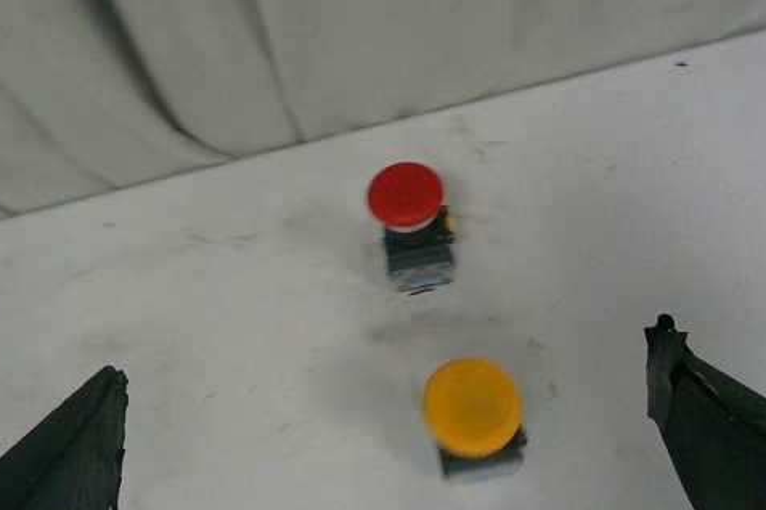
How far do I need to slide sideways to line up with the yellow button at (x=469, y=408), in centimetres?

right by 5.4 cm

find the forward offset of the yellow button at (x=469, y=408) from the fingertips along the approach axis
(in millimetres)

102 mm

